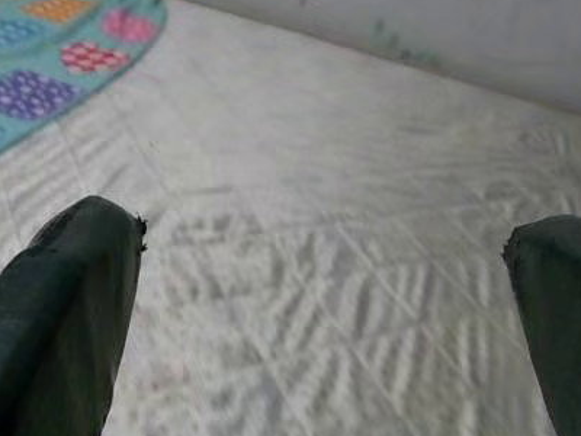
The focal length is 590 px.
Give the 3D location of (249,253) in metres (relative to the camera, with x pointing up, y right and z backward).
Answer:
(-0.043, -0.051, -0.712)

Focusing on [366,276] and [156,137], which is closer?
[366,276]

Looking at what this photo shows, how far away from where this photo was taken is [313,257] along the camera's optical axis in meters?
0.73

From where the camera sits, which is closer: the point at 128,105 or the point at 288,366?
the point at 288,366

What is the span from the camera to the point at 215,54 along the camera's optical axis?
1.17 meters

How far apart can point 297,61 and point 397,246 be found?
57.3 cm

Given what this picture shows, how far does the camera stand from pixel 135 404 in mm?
522

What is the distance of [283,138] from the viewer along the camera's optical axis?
0.95 metres

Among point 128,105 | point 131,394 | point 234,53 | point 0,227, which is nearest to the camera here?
point 131,394

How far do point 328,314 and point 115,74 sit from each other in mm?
611

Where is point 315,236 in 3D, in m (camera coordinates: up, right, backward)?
(-0.024, 0.031, -0.764)

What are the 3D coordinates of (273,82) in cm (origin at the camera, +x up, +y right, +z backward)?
(25.5, -3.3, -111.4)

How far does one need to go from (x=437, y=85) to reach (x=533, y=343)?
1.23m

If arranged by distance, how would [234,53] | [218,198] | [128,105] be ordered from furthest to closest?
1. [234,53]
2. [128,105]
3. [218,198]

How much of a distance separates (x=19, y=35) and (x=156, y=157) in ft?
1.45

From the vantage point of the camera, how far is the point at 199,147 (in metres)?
0.88

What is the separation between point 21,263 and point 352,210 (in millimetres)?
768

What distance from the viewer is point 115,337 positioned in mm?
88

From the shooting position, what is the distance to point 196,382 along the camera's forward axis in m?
0.55

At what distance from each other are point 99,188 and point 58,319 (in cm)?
73.0

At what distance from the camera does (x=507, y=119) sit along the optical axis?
117.7 centimetres

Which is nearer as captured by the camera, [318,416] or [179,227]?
[318,416]

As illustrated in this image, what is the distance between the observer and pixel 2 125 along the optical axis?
32.56 inches
